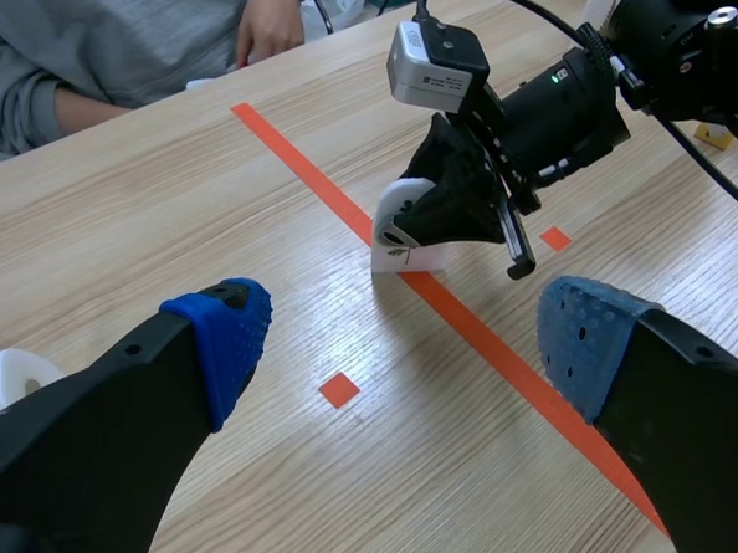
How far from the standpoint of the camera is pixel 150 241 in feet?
1.32

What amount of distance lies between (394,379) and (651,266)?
0.23m

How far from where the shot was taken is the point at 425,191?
300 mm

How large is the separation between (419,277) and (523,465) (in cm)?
15.2

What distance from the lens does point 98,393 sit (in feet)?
0.23

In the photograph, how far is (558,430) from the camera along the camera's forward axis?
0.30 meters

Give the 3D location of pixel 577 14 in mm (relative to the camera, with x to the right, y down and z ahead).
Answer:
(272, -344, 636)

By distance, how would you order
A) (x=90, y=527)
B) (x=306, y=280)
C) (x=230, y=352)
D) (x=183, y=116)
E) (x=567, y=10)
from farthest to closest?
(x=567, y=10)
(x=183, y=116)
(x=306, y=280)
(x=230, y=352)
(x=90, y=527)

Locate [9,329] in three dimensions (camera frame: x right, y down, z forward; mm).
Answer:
(-265, 39, 353)

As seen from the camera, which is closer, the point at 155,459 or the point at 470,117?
the point at 155,459

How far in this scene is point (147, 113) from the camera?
1.684 ft

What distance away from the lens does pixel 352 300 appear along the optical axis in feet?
1.20

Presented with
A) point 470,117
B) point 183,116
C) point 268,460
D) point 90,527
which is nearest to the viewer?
point 90,527

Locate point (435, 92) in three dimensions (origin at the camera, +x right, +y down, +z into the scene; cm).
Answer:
(3.3, -9.2, 24.3)

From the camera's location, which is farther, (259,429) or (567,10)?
(567,10)

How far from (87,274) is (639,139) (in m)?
0.52

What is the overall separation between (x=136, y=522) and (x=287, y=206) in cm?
36.1

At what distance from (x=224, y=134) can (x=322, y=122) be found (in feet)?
0.33

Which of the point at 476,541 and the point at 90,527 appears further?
the point at 476,541

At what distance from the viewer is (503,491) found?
28.2 centimetres

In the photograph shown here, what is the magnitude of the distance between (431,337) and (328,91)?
1.060ft

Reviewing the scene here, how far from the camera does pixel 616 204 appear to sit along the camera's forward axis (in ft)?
1.39

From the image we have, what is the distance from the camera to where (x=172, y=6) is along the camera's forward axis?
642 millimetres
